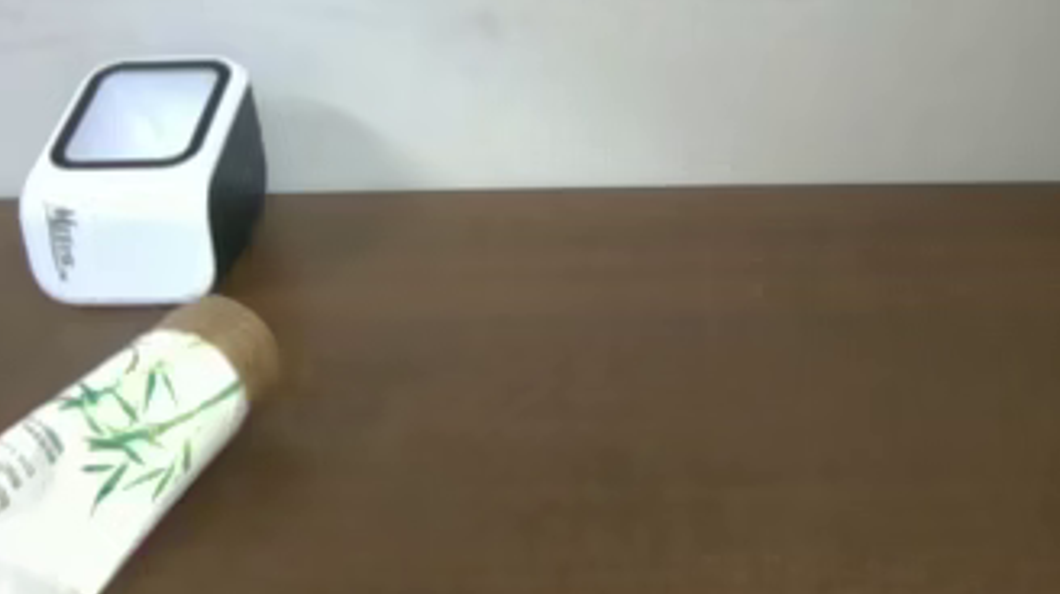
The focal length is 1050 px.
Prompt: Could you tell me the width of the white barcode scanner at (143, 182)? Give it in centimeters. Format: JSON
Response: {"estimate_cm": 11.5}

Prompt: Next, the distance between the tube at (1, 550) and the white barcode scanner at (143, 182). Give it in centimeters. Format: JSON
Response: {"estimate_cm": 23.7}

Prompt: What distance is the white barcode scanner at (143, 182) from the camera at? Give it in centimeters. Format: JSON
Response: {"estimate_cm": 49.2}

